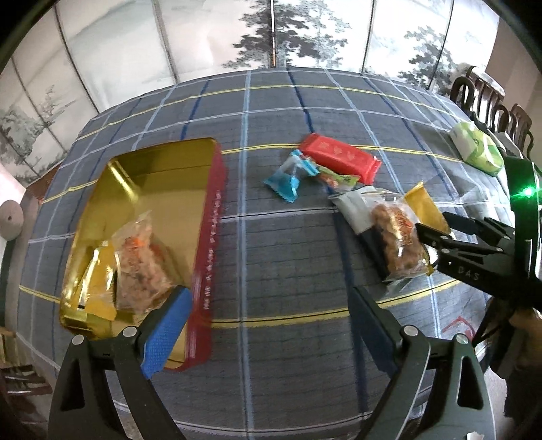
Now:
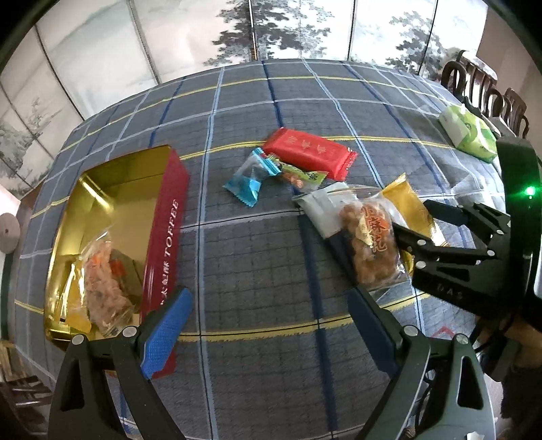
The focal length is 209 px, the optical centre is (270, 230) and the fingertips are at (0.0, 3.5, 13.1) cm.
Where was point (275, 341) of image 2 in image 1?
[314, 325]
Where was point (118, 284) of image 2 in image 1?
[160, 267]
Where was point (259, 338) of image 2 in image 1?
[299, 322]
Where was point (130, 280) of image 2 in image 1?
[169, 266]
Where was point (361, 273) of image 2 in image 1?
[394, 262]
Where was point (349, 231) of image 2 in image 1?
[381, 227]
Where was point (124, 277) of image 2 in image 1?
[164, 261]
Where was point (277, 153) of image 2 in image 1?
[312, 156]
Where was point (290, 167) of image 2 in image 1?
[326, 169]
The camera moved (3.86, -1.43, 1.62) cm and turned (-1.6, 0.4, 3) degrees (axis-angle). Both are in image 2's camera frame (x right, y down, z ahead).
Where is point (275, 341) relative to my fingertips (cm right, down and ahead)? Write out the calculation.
Same point in image 1: (314, 325)
Lens distortion: too large to triangulate
Estimated depth ≈ 15.6 cm
Right of the camera ≈ 0.4 cm
Down from the camera ≈ 9.2 cm
Offset = (right, down, depth) − fingertips = (0.4, 9.2, 15.6) − (0.0, 3.5, 13.1) = (0.4, 5.7, 2.5) cm
Is that point where the fingertips would close? no
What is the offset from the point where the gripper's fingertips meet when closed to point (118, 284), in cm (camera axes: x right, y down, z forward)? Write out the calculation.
Same point in image 1: (160, 267)
Lens distortion: too large to triangulate
Estimated depth ≈ 14.0 cm
Right of the camera ≈ -13.0 cm
Down from the camera ≈ 4.6 cm
Offset = (right, down, depth) − fingertips = (-13.0, 4.6, 14.0) − (0.0, 3.5, 13.1) = (-13.0, 1.1, 0.9) cm
Is that point where the fingertips would close? no
